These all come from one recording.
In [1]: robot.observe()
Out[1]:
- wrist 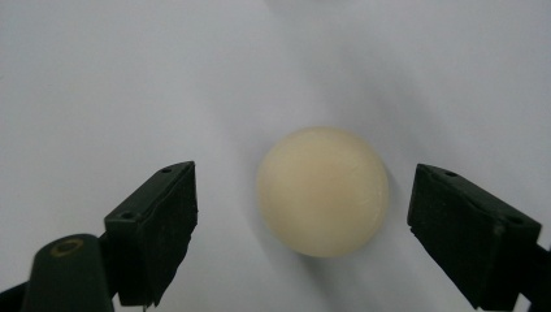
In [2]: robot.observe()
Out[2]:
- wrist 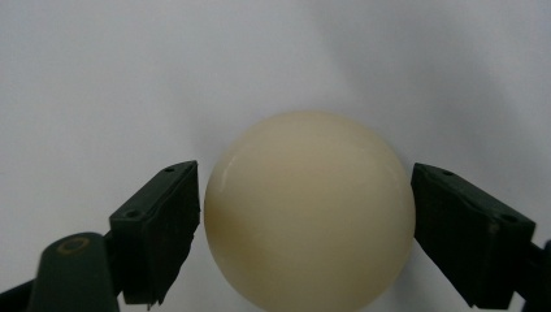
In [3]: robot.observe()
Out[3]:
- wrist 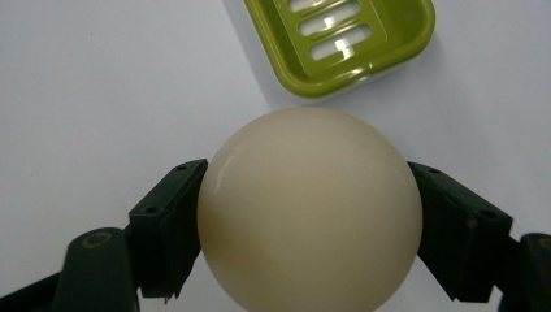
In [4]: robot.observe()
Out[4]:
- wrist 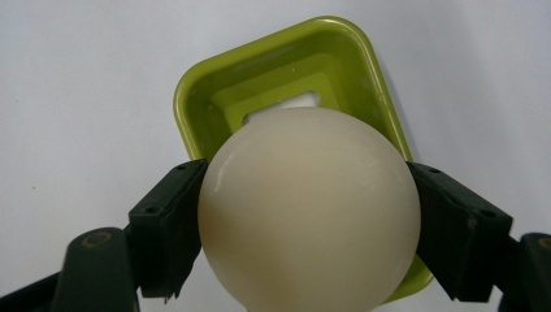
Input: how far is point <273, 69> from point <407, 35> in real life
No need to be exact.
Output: 8 cm.
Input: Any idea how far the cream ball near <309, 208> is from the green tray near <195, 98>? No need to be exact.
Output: 9 cm.
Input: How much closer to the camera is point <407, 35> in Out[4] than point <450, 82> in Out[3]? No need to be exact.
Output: 3 cm.
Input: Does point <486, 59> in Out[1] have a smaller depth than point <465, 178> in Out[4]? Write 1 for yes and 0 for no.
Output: 0
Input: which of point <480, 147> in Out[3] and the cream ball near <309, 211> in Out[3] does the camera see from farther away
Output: Point <480, 147> in Out[3].
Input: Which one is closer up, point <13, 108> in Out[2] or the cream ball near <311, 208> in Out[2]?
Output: The cream ball near <311, 208> in Out[2].
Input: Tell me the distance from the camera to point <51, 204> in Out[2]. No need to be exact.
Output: 12 cm.
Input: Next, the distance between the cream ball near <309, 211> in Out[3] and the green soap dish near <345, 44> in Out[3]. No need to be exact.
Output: 14 cm.
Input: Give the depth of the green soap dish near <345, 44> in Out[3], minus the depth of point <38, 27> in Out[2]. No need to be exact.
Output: 6 cm.
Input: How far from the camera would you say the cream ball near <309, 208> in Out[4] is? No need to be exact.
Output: 8 cm.
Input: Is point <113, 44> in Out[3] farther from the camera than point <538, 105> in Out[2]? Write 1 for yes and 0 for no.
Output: 1
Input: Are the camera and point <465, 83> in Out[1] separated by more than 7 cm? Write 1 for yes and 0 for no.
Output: 1
